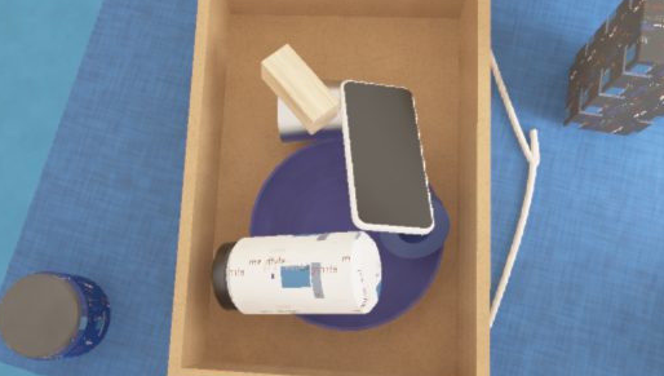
depth from camera for the phone at [384, 159]
Tell me briefly.
About 67.1 cm.
Checking: how far is the block at [300, 89] from my camera right now? Tell me briefly.
Looks like 67.8 cm.
From the camera, how far is the surface at [280, 281]? Tell me briefly.
64.2 cm, roughly.
Depth to the surface at [132, 297], please. Tell me briefly.
Depth: 76.6 cm.
depth of the jar at [297, 274]
Tell me briefly.
63.7 cm, roughly.
Answer this for the image: the surface at [379, 193] closer to the camera than the surface at [313, 8]?
yes
What's the camera depth reading for the surface at [637, 17]? Tell me briefly.
The surface at [637, 17] sits about 60.8 cm away.
Distance from camera to the surface at [321, 300]: does it exceed 100 cm?
no
